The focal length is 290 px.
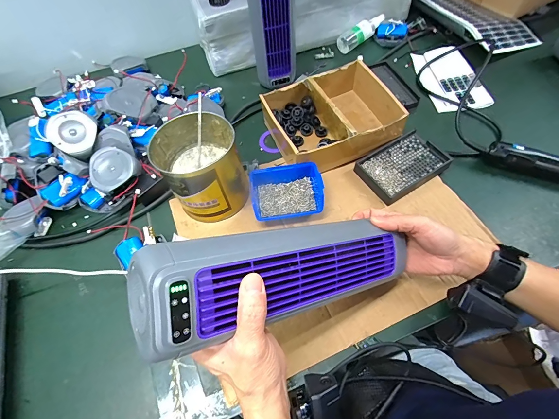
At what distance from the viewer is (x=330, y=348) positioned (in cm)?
37.6

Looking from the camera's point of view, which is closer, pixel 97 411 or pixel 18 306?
pixel 97 411

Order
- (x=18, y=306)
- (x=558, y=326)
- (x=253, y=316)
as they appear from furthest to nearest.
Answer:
(x=18, y=306) → (x=558, y=326) → (x=253, y=316)

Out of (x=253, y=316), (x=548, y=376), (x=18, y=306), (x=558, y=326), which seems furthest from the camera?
(x=548, y=376)

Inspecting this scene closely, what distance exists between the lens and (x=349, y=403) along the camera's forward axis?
406 mm

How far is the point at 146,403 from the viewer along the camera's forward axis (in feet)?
1.20

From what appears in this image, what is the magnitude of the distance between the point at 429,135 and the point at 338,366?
0.44 meters

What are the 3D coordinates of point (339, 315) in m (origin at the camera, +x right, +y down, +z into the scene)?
(0.081, 0.143, 0.394)

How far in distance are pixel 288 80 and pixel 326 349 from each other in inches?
20.75

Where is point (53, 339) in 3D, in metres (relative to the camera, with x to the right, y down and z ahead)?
(-0.313, 0.179, 0.406)

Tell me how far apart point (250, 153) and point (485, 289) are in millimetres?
414

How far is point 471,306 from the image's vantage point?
34.3 cm

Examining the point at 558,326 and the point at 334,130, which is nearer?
the point at 558,326

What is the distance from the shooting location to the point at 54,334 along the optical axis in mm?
409

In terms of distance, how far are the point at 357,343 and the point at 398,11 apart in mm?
766

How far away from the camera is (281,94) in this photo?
547mm

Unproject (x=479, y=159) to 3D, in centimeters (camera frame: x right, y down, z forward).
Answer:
(34.8, -8.7, 51.2)

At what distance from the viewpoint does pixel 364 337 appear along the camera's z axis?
14.97 inches

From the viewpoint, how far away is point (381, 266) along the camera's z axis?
1.124ft

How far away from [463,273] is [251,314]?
0.923 feet

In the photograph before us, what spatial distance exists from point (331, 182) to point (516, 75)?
1.555 feet

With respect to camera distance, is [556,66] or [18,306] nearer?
[18,306]

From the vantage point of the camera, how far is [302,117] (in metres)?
0.56
